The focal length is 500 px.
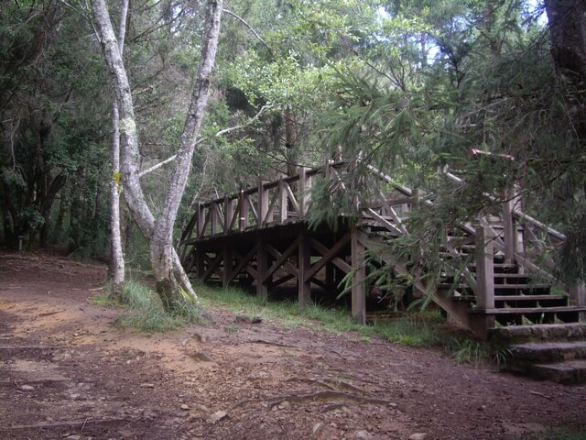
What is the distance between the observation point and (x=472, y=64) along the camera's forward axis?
4664 millimetres

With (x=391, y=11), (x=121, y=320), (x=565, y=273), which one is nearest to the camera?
(x=565, y=273)

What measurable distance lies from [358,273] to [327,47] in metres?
5.59

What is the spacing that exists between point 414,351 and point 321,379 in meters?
2.68

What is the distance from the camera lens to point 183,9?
12805 millimetres

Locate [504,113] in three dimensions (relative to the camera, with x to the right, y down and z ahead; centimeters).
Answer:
(188, -95, 445)

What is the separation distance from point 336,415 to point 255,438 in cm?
85

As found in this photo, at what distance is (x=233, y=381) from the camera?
5332mm

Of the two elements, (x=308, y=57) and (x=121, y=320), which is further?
(x=308, y=57)

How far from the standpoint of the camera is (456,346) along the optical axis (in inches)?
303

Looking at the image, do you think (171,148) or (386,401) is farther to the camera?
(171,148)

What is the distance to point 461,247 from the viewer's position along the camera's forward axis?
8898mm

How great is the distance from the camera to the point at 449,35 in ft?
15.8

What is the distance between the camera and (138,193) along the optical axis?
23.8ft

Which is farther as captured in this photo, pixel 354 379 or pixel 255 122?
pixel 255 122

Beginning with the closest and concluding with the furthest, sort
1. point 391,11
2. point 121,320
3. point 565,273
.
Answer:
1. point 565,273
2. point 121,320
3. point 391,11

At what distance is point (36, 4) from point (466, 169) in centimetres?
1150

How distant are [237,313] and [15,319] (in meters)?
3.72

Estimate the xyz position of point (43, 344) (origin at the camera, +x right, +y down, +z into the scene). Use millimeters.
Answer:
(-3204, 1593, 6426)

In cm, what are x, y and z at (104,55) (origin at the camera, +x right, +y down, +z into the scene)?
(-286, -250, 760)

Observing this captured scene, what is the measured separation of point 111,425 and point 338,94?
140 inches

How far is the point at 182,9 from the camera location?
505 inches

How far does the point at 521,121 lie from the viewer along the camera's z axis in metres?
4.18
